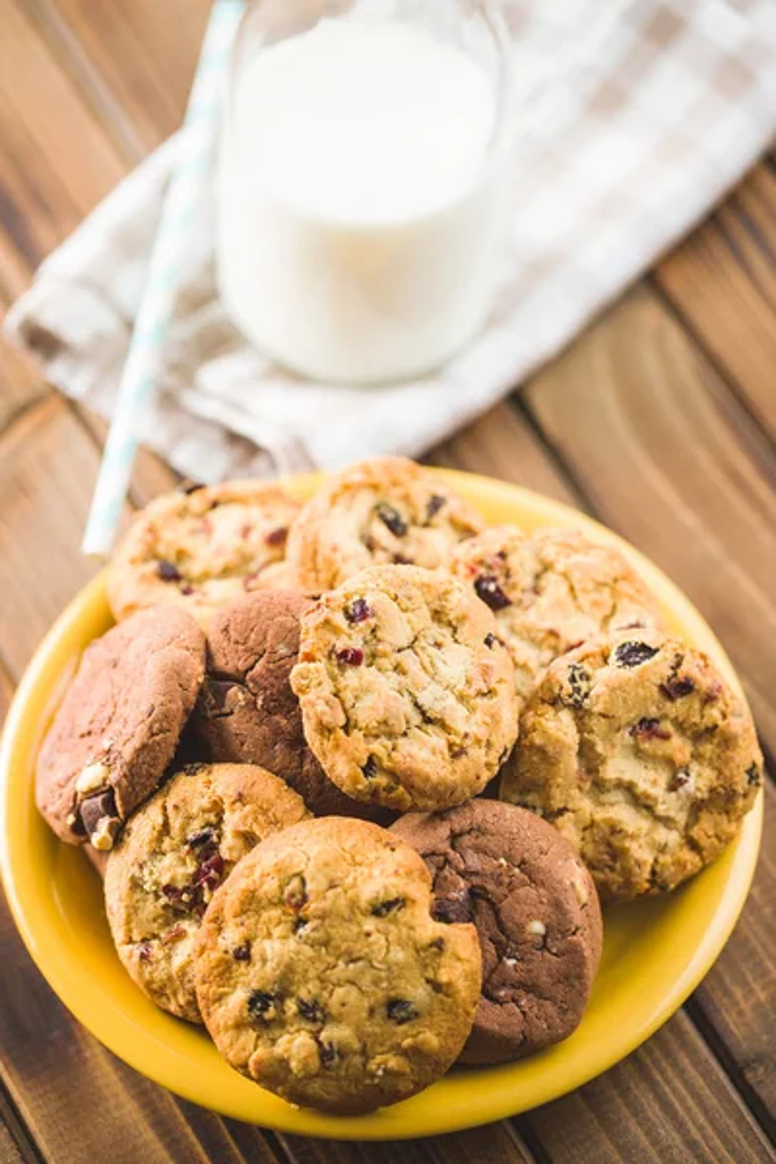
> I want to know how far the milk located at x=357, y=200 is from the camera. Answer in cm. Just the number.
59.8
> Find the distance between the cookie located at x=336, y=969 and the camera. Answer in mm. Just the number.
468
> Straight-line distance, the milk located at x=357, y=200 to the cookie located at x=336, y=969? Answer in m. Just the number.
0.230
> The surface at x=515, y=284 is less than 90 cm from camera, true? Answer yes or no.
yes
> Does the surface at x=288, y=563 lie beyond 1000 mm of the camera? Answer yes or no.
no
